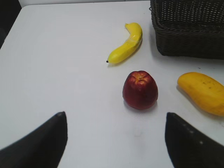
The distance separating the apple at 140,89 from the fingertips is 19 cm.
